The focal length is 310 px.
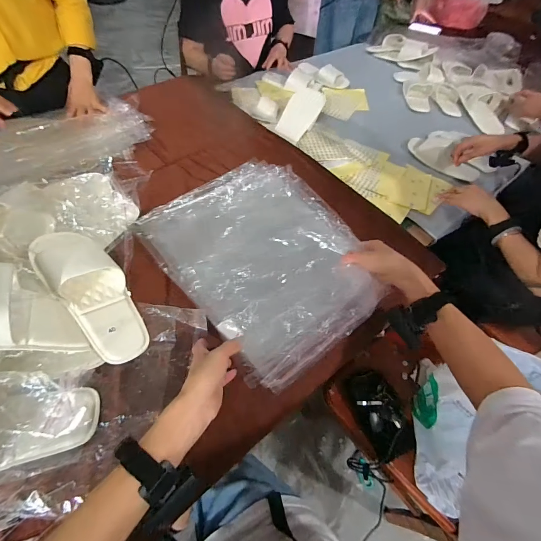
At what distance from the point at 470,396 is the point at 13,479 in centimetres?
57.0

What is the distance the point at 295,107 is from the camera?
1.003 meters

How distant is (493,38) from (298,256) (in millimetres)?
1695

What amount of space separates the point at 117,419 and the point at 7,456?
119 millimetres

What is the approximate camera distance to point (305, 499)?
104.4cm

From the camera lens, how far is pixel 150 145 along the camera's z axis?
0.774m

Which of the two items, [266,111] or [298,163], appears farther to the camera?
[266,111]

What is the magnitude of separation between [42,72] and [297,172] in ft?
2.331

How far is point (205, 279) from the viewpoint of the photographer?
0.544 metres

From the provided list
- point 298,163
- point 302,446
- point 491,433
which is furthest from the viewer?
point 302,446

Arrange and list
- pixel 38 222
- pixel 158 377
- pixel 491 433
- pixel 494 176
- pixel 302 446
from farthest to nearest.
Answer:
pixel 302 446, pixel 494 176, pixel 38 222, pixel 158 377, pixel 491 433

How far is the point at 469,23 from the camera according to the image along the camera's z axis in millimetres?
1825

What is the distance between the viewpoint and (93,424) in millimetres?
431

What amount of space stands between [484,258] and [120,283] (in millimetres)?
1002

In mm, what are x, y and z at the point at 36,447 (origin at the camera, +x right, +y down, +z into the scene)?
(-291, 220, 385)

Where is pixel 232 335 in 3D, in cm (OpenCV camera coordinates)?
(-6.1, 10.3, 48.8)

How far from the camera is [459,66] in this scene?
1.422 metres

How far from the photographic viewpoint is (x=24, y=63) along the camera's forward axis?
2.502 ft

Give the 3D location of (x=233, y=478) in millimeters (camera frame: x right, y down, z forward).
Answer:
(-71, 407, 604)

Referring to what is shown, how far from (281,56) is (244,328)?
1179 millimetres

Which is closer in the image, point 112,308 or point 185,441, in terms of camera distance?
point 185,441

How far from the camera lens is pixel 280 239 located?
0.595 metres
